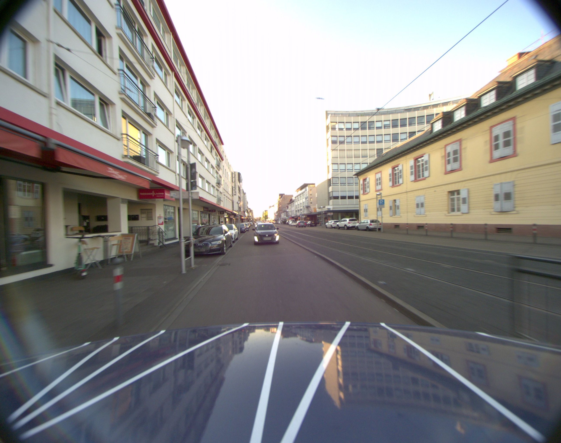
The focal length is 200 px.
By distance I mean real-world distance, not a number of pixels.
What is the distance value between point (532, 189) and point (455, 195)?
5.39 meters

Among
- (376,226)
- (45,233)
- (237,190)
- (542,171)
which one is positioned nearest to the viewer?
(45,233)

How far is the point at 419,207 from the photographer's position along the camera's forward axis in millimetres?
20840

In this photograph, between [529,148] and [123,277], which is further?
[529,148]

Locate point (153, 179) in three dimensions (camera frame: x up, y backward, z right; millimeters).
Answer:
(1841, -8243, -5367)

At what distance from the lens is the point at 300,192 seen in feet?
250

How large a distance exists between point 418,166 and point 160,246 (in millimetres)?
25265

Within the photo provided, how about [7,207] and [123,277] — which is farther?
[7,207]

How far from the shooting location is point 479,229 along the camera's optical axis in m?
15.3

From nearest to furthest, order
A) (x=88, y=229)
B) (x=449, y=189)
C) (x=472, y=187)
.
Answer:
(x=88, y=229)
(x=472, y=187)
(x=449, y=189)

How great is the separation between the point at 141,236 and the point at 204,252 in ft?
18.5

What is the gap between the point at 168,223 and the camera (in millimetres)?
14475

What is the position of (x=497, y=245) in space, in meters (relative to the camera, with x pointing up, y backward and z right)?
(-1.16, -10.47, 11.46)

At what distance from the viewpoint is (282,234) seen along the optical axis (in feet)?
73.4

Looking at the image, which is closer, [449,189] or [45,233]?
[45,233]

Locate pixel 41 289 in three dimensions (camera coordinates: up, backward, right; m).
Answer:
(-1.72, -5.16, -6.27)

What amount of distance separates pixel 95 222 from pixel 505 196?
85.9 feet

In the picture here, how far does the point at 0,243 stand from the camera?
4766 millimetres

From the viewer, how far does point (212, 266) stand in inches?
293

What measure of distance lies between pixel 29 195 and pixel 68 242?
1582 millimetres

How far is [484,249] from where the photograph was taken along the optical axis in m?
9.17

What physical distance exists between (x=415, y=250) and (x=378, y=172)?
850 inches

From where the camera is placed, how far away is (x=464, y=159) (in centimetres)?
1622
